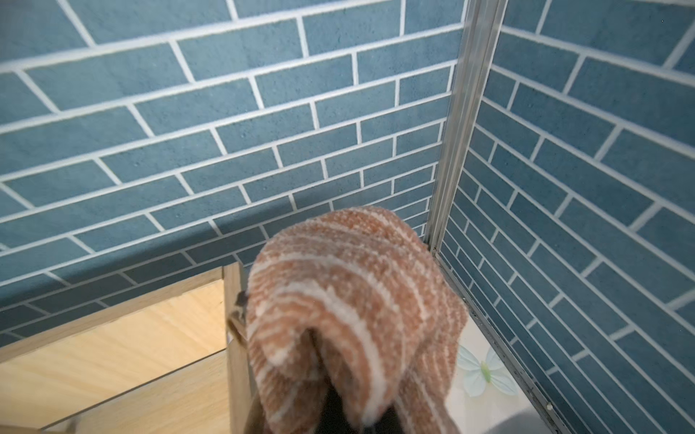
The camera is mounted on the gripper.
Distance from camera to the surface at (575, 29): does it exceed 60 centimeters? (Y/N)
N
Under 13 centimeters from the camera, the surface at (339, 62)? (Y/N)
N
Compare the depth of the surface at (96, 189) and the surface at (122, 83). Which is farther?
the surface at (96, 189)
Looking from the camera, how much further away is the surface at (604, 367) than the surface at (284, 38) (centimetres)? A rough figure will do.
7 centimeters
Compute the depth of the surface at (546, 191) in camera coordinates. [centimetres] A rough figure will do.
33 centimeters
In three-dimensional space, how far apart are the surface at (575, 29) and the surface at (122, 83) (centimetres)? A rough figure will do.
47 centimeters
